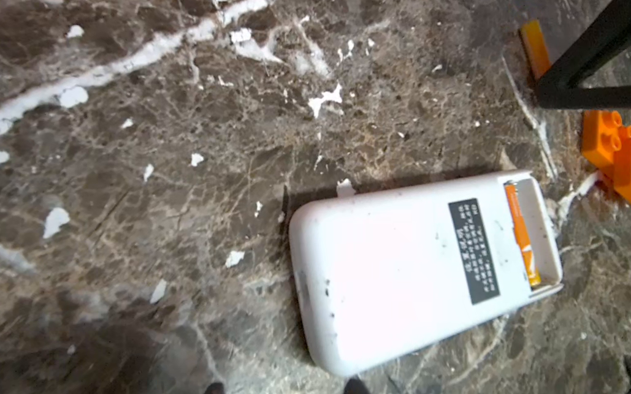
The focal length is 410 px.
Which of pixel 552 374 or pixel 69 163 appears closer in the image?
pixel 69 163

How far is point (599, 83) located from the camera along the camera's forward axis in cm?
29.1

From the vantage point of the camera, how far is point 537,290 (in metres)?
0.193

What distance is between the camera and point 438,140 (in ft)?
0.655

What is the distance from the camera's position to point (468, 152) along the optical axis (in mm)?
209

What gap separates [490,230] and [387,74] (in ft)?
0.252

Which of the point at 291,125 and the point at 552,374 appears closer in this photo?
the point at 291,125

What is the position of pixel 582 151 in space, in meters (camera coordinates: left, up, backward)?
(-0.158, 0.027, -0.260)

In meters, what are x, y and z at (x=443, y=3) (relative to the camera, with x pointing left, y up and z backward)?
(-0.067, 0.097, -0.220)

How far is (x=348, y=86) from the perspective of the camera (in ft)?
0.580

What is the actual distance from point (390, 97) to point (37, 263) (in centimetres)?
14.8

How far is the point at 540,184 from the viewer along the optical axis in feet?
0.769

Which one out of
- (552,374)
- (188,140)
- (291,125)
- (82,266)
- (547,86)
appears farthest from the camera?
(547,86)

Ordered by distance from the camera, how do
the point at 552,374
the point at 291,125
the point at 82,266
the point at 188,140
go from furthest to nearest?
the point at 552,374
the point at 291,125
the point at 188,140
the point at 82,266

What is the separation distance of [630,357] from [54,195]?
289 mm

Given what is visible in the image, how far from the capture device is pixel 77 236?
11.5 cm

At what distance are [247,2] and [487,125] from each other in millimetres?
136

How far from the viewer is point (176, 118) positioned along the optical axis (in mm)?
135

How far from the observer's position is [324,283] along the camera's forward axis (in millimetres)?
135

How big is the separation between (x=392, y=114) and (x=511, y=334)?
10.9 cm

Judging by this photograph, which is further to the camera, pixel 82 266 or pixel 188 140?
pixel 188 140

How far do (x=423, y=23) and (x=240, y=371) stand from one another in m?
0.172

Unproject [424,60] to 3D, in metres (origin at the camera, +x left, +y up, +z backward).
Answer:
(-0.053, 0.063, -0.205)
